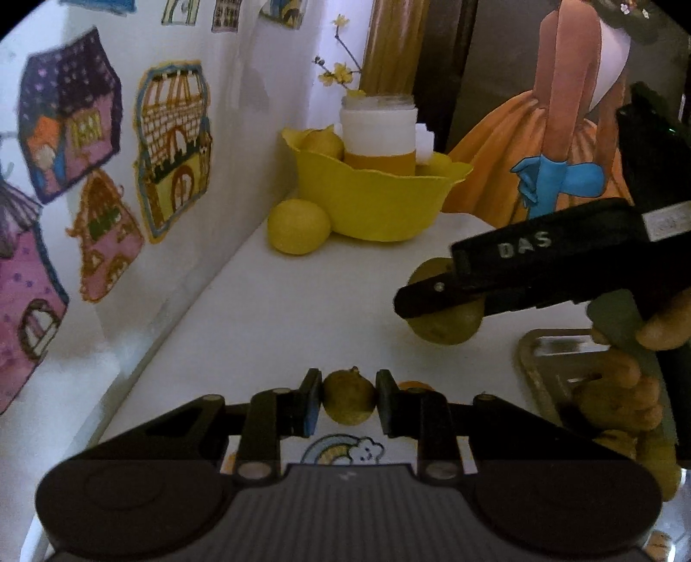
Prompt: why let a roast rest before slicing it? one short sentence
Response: Resting helps the meat hold on to its juices when you cut it.

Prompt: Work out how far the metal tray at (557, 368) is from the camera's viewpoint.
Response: Roughly 24.4 cm.

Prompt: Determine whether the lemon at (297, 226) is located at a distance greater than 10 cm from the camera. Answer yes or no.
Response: yes

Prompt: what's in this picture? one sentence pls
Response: A black gripper holds a small round fruit-like object over a white table, with a yellow bowl, more round yellowish items, a metal tray and a second gripper marked DAS nearby.

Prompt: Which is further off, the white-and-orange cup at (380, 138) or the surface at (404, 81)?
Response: The surface at (404, 81) is the farther one.

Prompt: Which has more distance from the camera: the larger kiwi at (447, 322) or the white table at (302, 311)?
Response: The white table lies farther out.

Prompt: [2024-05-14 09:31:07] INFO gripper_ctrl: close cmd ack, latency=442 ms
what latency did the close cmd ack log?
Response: 442 ms

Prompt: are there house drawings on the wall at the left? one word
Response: Yes

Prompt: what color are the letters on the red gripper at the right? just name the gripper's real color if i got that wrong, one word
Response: Black

